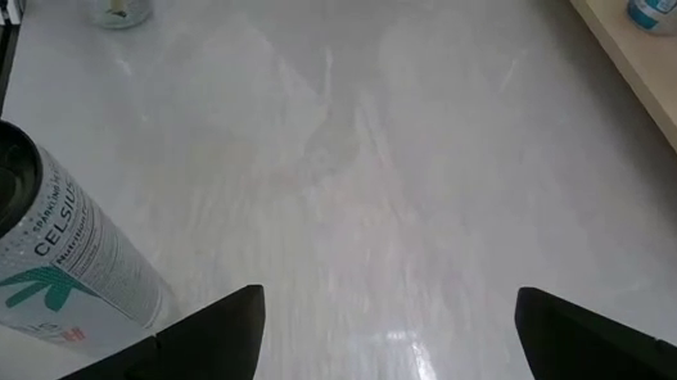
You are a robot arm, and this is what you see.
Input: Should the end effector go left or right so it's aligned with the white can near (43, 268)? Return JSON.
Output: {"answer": "left"}
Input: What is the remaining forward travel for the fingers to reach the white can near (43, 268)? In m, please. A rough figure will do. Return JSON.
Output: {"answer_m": 0.03}
